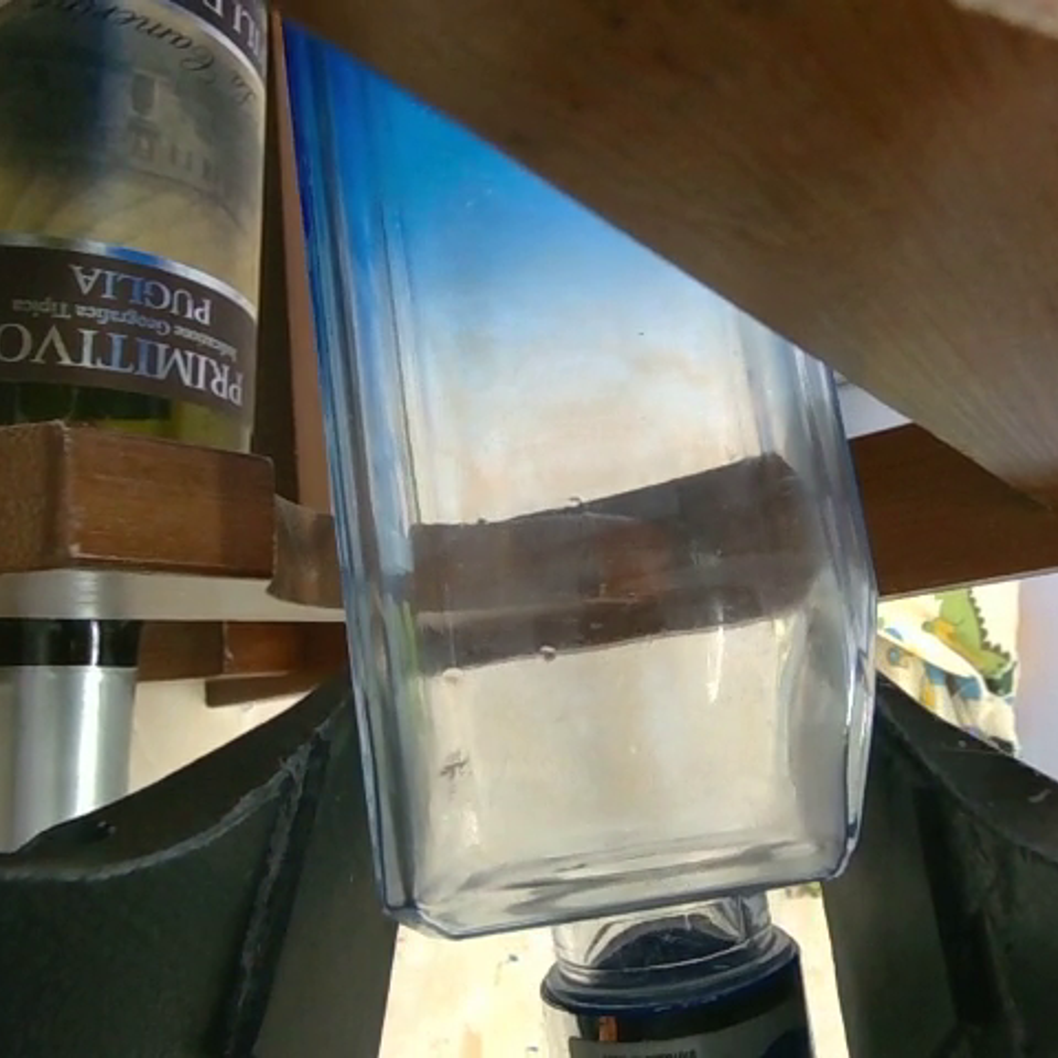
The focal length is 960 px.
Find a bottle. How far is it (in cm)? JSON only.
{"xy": [596, 494], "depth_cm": 9.9}
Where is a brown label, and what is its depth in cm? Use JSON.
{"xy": [31, 309], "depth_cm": 18.1}
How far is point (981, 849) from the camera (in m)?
0.072
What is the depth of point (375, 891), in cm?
10.3
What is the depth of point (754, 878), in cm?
9.8
